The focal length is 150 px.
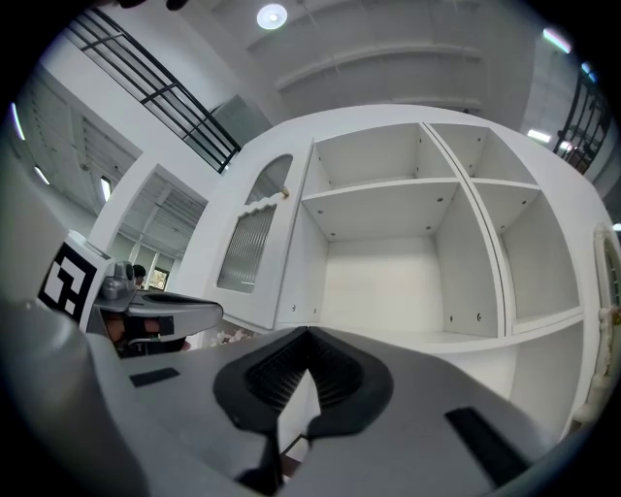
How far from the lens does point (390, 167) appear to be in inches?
20.79

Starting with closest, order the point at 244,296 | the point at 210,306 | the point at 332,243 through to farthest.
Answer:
the point at 210,306
the point at 244,296
the point at 332,243

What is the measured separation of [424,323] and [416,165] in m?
0.592

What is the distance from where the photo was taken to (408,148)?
42.8 cm

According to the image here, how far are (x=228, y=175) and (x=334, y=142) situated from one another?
1763mm

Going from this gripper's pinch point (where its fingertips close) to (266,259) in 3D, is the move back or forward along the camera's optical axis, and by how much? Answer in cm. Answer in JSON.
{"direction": "forward", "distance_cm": 21.0}

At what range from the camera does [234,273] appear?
1.236ft

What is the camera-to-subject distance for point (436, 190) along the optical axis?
0.847ft

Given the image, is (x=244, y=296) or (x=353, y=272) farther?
(x=353, y=272)

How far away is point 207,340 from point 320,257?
467 mm

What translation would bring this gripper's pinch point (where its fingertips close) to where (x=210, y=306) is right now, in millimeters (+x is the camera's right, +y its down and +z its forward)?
(-107, 9, 34)

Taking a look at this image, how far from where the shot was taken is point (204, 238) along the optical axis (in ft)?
3.785

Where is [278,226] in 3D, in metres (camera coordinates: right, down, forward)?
(-0.077, -0.059, 0.342)

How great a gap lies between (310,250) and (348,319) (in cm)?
24.8

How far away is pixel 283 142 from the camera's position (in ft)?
4.300

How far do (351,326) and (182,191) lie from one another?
7.526 ft

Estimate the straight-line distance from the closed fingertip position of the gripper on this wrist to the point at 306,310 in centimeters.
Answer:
29.1

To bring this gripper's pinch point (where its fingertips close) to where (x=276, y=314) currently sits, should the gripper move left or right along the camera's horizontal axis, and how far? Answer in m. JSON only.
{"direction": "left", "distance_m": 0.062}

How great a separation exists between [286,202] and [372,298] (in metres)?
0.379

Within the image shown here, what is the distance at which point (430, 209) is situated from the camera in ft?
1.022

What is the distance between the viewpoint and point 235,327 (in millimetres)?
385

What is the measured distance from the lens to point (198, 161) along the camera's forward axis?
143.3 cm

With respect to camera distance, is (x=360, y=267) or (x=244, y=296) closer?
(x=244, y=296)

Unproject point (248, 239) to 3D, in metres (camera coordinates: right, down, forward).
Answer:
(-0.180, -0.035, 0.403)

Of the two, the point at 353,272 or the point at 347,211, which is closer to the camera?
the point at 347,211

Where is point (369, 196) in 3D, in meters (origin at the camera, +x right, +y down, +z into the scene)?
(0.138, -0.132, 0.325)

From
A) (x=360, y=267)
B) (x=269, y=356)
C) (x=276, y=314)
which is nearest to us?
(x=269, y=356)
